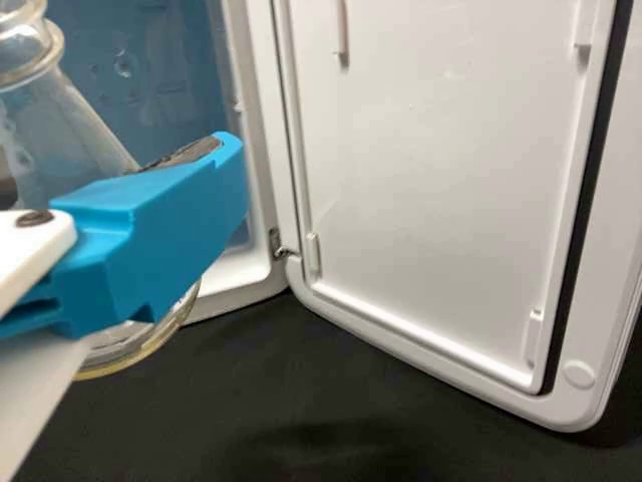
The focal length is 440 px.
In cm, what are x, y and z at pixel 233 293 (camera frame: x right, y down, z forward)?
(-8.2, 5.1, 42.5)

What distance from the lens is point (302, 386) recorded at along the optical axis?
0.343 meters

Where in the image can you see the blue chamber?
[151,60]

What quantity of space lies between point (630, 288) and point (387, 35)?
0.185 metres

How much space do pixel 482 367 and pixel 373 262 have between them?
10.4 centimetres

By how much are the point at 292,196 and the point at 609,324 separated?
239 mm

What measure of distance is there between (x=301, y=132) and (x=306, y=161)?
0.076 feet

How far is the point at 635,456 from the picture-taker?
0.269 metres

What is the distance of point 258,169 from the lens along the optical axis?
385mm

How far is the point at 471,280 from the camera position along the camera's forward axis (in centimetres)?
27.7

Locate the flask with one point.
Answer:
[55,131]

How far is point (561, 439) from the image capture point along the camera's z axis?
284mm

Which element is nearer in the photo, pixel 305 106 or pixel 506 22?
pixel 506 22

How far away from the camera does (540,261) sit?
0.241 metres

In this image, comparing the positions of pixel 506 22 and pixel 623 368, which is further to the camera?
pixel 623 368

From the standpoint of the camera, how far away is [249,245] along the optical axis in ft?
1.509

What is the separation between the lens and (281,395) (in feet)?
1.106

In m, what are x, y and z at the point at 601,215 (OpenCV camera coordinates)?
(0.135, -0.013, 0.209)
